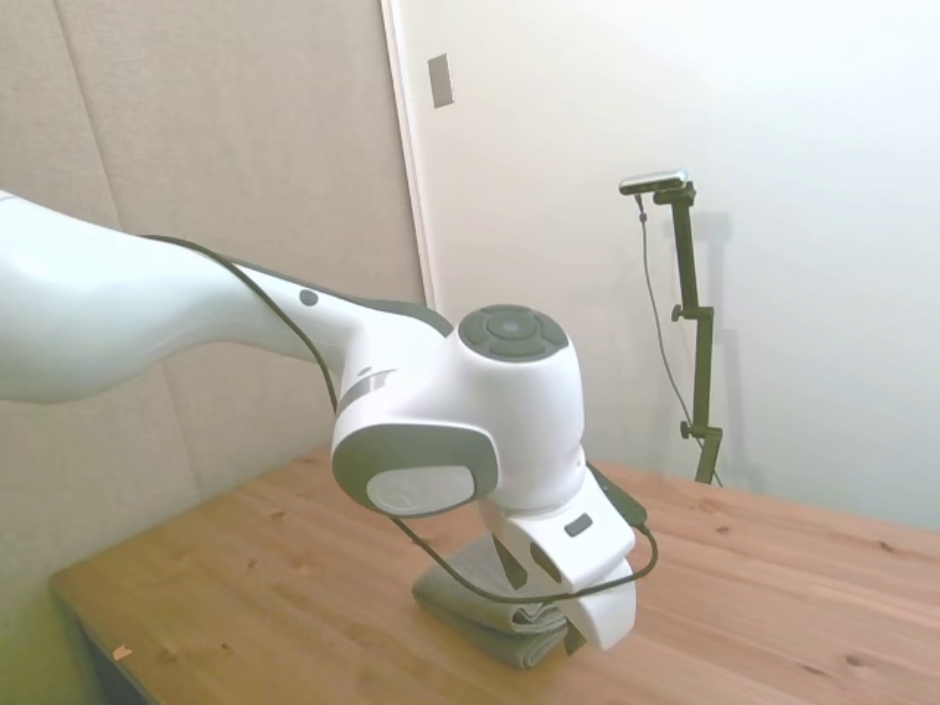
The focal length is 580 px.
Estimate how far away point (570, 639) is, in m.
0.511
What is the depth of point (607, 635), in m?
0.427
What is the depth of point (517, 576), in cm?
59.0
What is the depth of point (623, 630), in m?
0.438
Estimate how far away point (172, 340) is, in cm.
37.1
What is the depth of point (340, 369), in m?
0.466
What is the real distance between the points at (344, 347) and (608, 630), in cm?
29.3
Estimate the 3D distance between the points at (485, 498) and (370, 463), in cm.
11.2
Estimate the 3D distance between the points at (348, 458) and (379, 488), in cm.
2.8
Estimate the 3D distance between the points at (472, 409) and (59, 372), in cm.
22.8
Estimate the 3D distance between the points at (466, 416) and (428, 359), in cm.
4.5
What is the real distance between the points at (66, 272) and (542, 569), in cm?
38.8
